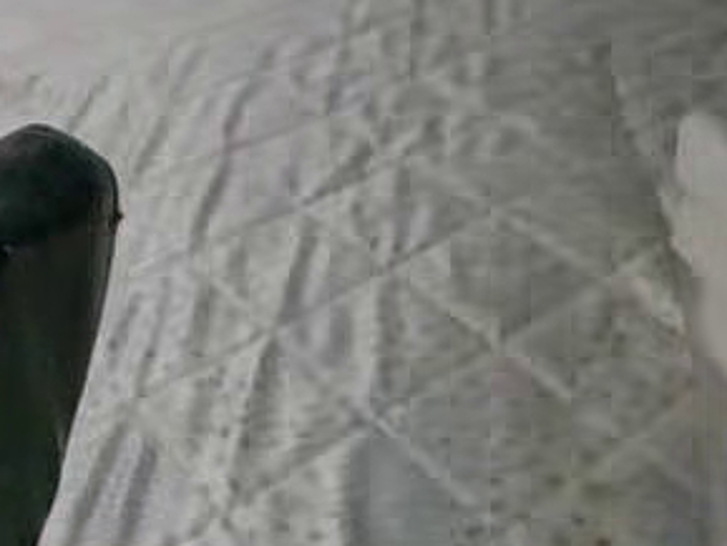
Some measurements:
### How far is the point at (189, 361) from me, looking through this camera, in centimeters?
About 64.4 centimeters from the camera.

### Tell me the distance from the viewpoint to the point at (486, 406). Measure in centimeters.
Somewhere near 60.5 centimeters.

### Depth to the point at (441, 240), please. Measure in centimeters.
71.8 centimeters.

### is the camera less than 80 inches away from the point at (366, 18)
yes

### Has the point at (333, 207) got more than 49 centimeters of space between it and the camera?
yes

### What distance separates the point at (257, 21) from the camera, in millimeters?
Roughly 979 millimeters from the viewpoint.

